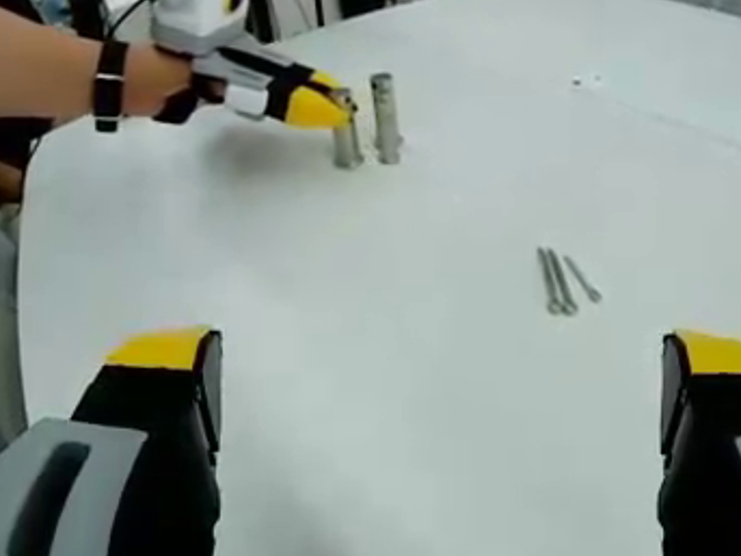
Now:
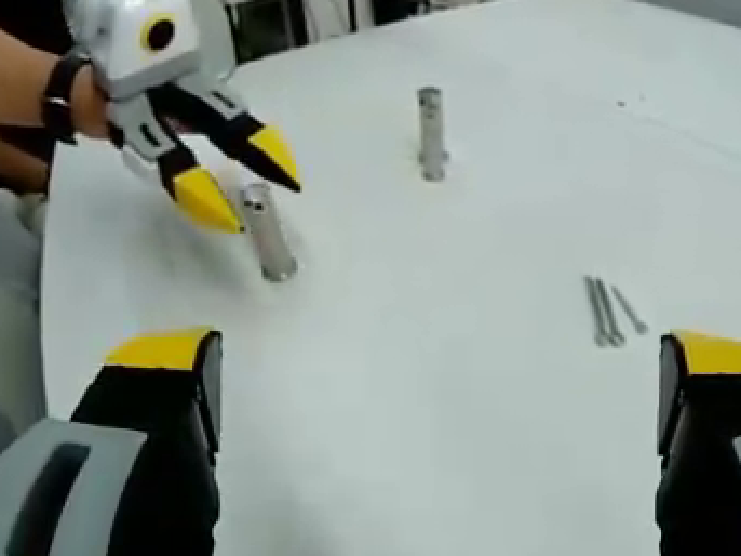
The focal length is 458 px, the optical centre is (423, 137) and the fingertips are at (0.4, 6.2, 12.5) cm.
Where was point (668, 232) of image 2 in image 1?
[626, 205]
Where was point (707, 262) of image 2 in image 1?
[667, 233]
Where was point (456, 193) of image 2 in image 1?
[416, 178]
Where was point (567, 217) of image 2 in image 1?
[523, 194]
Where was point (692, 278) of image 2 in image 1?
[650, 248]
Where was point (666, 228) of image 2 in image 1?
[624, 201]
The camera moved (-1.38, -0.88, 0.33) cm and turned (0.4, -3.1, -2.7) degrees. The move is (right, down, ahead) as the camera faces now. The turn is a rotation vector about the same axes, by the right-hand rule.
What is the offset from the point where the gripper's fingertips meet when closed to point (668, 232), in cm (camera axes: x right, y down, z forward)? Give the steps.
Match in image 1: (626, 205)
Lens distortion: too large to triangulate
Estimated depth ≈ 29.4 cm
Right of the camera ≈ 17.8 cm
Down from the camera ≈ 6.9 cm
Offset = (right, down, depth) - fingertips = (17.8, 6.9, 29.4) - (0.4, 6.2, 12.5) = (17.4, 0.7, 16.9) cm
Is that point where the fingertips would close? no
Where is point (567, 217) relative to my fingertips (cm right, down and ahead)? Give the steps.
Match in image 1: (523, 194)
Lens distortion: too large to triangulate
Estimated depth ≈ 32.0 cm
Right of the camera ≈ 10.5 cm
Down from the camera ≈ 5.8 cm
Offset = (right, down, depth) - fingertips = (10.5, 5.8, 32.0) - (0.4, 6.2, 12.5) = (10.1, -0.4, 19.5) cm
Is that point where the fingertips would close? no
